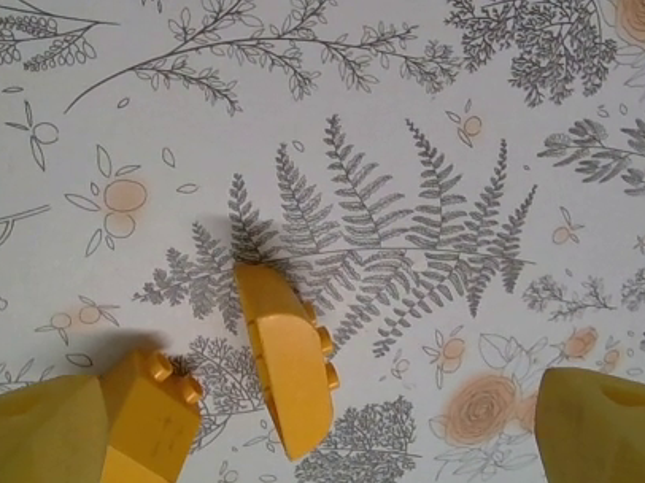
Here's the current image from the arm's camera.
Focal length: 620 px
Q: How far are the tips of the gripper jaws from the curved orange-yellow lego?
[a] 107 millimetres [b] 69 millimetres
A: a
